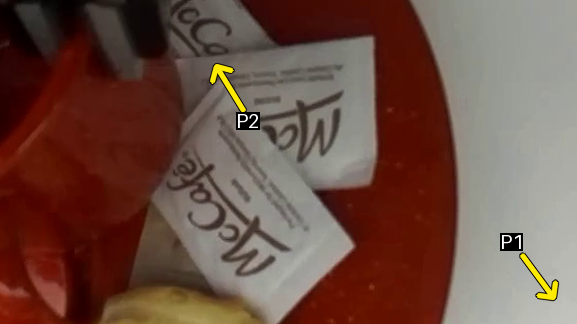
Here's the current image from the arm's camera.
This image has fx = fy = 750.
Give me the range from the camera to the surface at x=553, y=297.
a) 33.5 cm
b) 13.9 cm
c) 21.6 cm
c) 21.6 cm

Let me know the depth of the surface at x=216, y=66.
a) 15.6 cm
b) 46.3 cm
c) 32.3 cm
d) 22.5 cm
d) 22.5 cm

